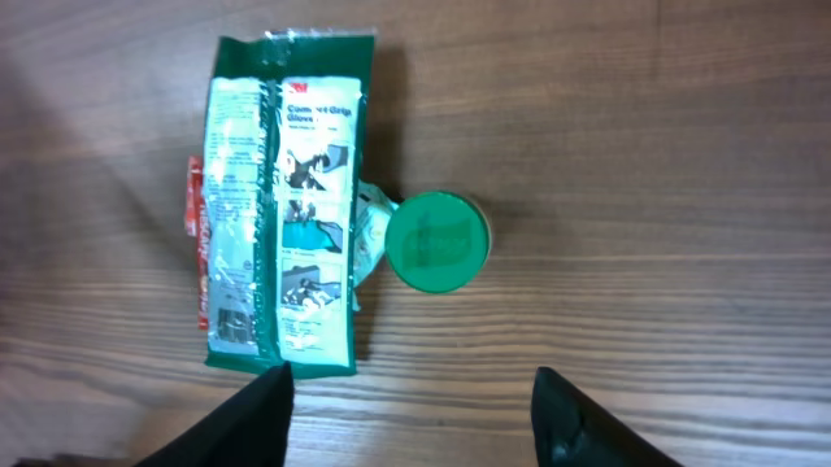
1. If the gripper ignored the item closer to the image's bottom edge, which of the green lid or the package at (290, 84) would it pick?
the package
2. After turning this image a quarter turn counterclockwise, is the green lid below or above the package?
above
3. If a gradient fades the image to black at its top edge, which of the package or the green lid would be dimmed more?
the package
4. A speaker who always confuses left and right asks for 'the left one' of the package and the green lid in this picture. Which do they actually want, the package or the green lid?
the green lid
